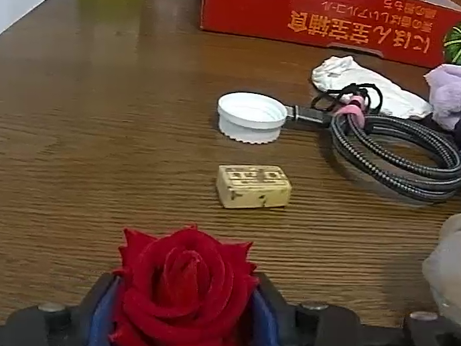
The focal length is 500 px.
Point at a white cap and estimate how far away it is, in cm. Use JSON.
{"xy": [252, 119], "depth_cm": 28.0}
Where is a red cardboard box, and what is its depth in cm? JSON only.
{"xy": [319, 4], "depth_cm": 46.0}
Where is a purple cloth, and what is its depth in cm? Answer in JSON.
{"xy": [456, 88], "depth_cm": 31.9}
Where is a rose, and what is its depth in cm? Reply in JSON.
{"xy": [181, 336], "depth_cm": 12.3}
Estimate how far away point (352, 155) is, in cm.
25.7
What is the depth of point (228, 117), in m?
0.28
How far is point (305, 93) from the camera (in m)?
0.37
